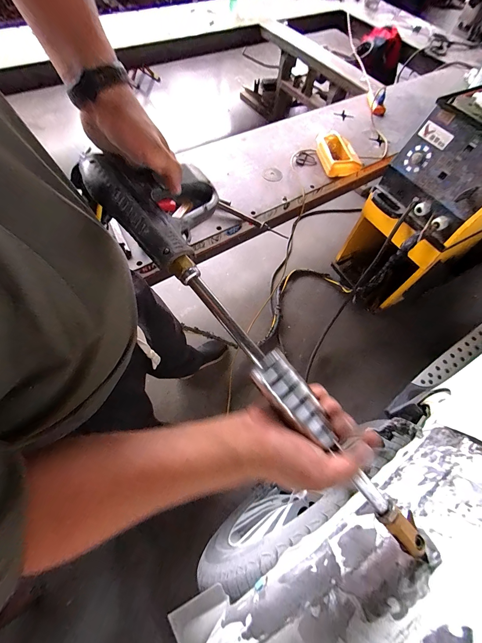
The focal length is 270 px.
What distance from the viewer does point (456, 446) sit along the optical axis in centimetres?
40.0

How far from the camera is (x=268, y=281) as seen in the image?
1631mm

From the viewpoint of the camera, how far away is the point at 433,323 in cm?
136.4

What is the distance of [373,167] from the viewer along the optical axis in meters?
1.345

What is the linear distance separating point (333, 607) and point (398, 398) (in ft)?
2.979

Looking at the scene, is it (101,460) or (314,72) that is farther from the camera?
(314,72)

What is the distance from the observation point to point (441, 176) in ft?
3.146

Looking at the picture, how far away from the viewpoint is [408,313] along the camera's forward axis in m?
1.422

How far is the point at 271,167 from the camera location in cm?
121.6

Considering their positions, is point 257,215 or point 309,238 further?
point 309,238

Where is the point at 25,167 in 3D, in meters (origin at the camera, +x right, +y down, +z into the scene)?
(-0.172, -0.123, 0.216)

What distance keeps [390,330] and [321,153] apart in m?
0.966

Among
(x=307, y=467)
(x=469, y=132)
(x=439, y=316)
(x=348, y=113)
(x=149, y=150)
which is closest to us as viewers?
(x=307, y=467)

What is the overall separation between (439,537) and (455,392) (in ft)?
3.454

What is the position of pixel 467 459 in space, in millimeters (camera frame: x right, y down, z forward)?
(307, 187, 366)

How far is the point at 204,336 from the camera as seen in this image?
1304 millimetres

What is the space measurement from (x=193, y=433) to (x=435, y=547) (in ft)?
0.925

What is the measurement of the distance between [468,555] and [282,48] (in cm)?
295.3

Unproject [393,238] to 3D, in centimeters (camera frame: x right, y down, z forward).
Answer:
(67.9, -37.0, 120.4)

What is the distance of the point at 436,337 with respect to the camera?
1.366m

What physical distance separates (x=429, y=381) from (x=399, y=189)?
781 mm

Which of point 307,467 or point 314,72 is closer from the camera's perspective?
point 307,467

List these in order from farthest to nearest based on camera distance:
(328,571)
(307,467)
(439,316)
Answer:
(439,316) > (328,571) > (307,467)
